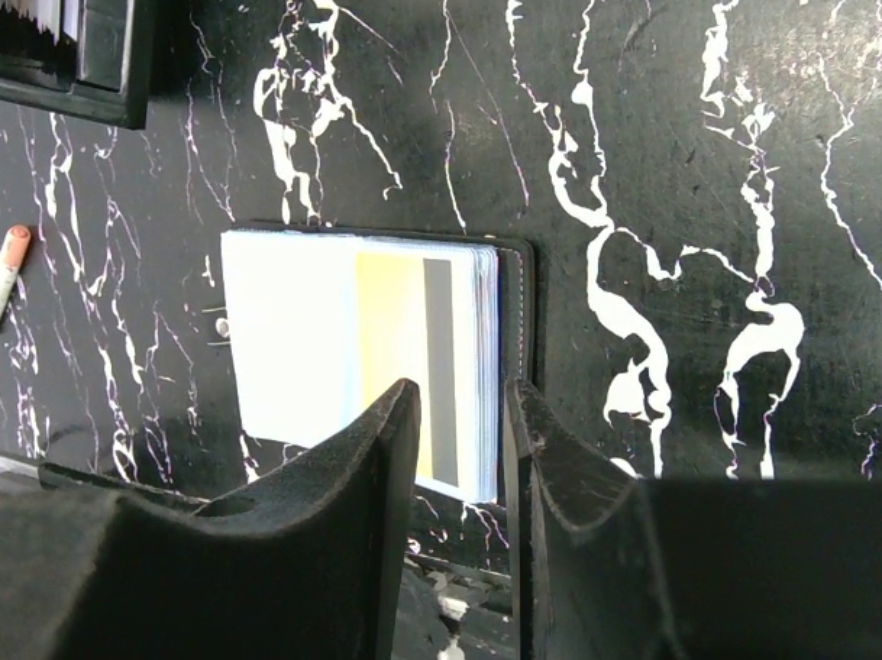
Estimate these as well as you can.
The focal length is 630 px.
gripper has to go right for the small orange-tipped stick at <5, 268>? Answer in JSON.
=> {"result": false}
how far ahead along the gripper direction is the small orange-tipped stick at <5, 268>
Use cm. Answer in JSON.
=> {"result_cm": 22.1}
